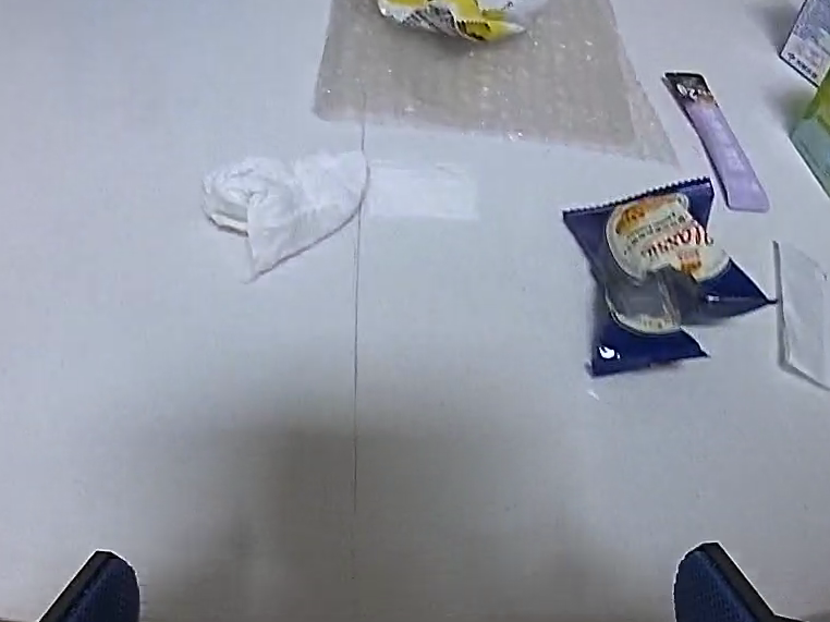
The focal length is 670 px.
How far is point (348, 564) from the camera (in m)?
0.211
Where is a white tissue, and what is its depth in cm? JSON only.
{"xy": [285, 210], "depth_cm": 24.9}
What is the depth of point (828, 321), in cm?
27.4
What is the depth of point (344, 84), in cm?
31.8
